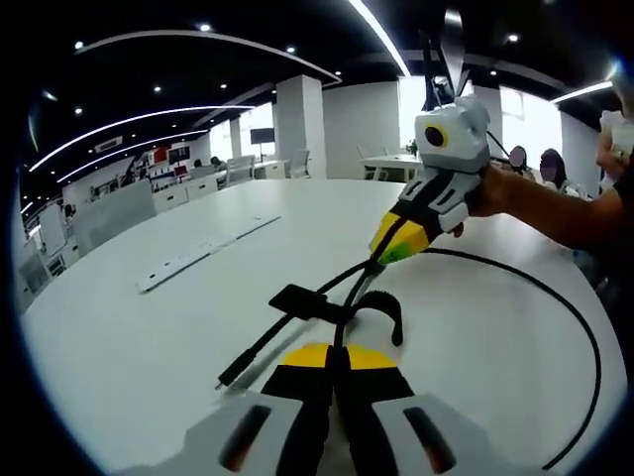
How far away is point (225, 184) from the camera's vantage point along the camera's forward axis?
2.22 meters

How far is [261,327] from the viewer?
0.505 ft

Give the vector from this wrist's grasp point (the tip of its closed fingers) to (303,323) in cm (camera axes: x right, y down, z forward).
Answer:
(-2.0, 1.4, 3.4)

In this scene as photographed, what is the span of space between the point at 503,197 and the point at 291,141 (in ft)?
14.87

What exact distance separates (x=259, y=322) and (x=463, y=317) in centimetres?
17.4

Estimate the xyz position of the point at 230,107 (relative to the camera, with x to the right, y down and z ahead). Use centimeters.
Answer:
(-290.1, -388.7, 450.7)

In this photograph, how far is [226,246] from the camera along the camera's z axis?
296 mm

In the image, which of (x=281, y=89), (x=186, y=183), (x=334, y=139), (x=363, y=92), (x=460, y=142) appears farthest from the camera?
(x=334, y=139)

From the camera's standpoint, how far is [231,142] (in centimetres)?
583.1

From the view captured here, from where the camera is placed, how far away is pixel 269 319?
0.16 m

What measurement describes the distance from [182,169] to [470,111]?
556.7 cm

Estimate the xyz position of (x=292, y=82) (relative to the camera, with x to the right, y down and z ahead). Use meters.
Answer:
(-0.831, -3.429, 3.421)

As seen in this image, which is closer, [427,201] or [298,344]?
[298,344]

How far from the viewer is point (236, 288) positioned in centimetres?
20.2

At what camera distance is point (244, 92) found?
3917mm

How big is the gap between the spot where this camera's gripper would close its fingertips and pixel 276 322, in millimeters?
55

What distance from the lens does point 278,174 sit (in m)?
2.96

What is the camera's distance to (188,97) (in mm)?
3012

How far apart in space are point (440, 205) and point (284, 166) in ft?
10.92

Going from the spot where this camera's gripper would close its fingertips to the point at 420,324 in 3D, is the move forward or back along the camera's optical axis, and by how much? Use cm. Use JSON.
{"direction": "forward", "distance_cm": 2.2}

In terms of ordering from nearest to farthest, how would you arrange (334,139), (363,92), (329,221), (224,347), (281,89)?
(224,347) → (329,221) → (281,89) → (363,92) → (334,139)

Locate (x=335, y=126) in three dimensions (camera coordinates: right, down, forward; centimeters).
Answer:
(9.5, -299.1, 473.5)

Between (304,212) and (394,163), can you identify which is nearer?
(304,212)

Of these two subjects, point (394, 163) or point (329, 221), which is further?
point (394, 163)

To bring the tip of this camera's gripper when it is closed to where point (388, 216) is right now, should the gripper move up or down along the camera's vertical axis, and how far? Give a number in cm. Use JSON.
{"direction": "up", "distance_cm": 7.8}

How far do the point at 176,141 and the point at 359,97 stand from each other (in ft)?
20.18

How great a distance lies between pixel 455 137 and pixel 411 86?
5032 mm
